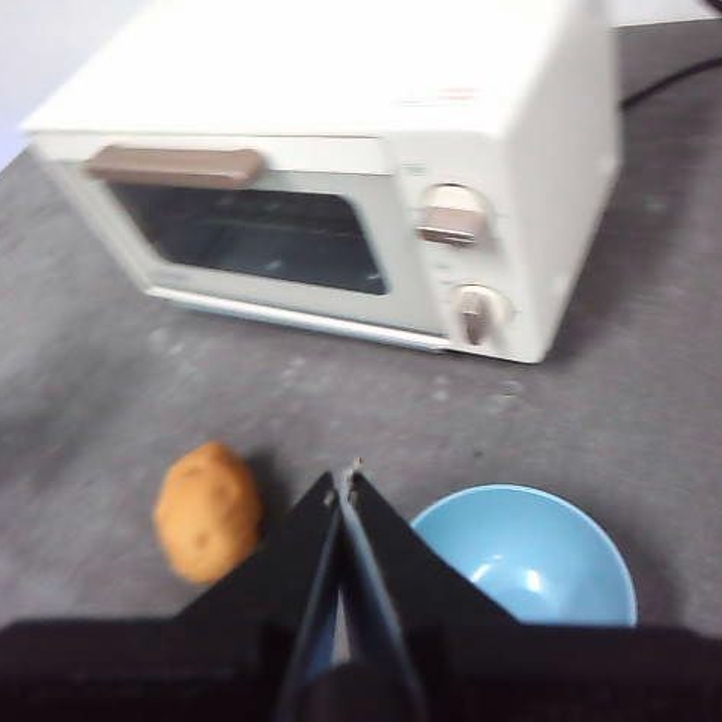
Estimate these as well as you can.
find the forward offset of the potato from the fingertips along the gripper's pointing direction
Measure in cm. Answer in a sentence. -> The along-axis distance from the fingertips to the potato works out to 23.9 centimeters.
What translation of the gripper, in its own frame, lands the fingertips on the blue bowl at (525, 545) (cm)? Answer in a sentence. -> To bring the fingertips to the blue bowl, the gripper must move 10.3 centimeters to the right, 16.0 centimeters down and 19.8 centimeters forward.
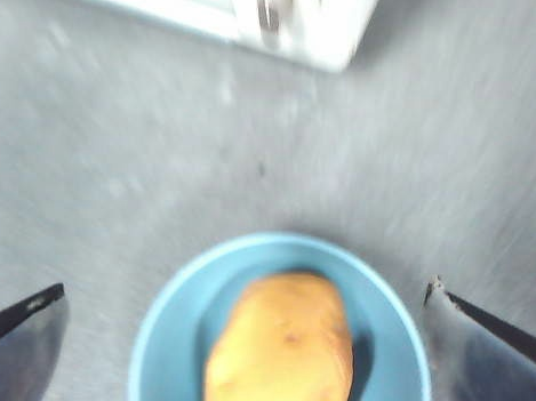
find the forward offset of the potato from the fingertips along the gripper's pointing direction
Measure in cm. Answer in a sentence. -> The along-axis distance from the fingertips to the potato works out to 5.6 centimeters.
